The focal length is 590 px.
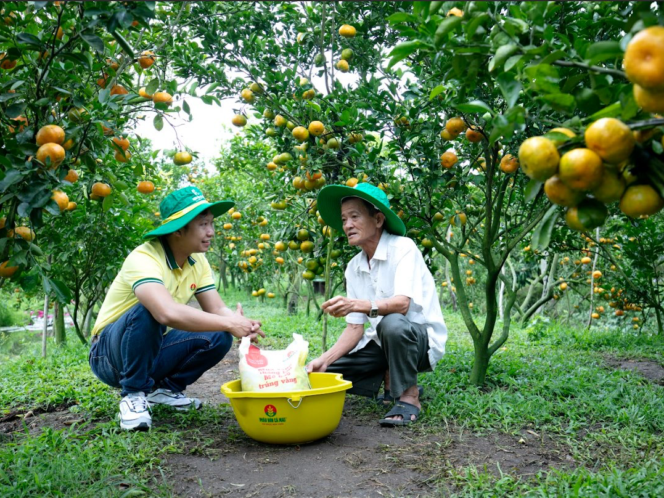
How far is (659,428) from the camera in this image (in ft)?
8.50

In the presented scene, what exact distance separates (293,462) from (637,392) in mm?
1920

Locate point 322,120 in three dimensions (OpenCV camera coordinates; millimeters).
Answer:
(-58, -809, 3684)

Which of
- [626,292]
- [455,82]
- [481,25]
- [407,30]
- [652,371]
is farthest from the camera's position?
[626,292]

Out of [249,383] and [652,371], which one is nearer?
[249,383]

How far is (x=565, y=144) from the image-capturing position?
1252 mm

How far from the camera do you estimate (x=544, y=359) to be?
449 cm

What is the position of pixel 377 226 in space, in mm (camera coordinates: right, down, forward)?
(241, -119, 3090)

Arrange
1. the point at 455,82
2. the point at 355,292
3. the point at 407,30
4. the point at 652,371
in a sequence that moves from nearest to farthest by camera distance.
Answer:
the point at 407,30, the point at 455,82, the point at 355,292, the point at 652,371

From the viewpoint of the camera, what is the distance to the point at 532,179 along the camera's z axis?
4.45 ft

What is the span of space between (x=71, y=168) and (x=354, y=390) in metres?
1.87

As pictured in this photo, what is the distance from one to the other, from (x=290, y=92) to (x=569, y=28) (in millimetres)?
1669

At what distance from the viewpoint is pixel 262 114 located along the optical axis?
3956 millimetres

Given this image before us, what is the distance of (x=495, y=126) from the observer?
1.36 m

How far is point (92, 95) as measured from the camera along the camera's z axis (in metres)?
2.59

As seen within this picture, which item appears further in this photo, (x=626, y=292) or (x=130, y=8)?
(x=626, y=292)

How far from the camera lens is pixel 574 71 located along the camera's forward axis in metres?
1.94

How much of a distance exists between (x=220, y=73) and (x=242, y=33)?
13.8 inches

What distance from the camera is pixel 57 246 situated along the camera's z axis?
4.95 metres

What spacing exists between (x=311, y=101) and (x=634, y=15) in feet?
7.28

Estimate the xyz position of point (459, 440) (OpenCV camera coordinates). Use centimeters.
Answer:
(56, 84, 258)

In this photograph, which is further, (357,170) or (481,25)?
(357,170)

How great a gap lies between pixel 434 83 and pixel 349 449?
178cm
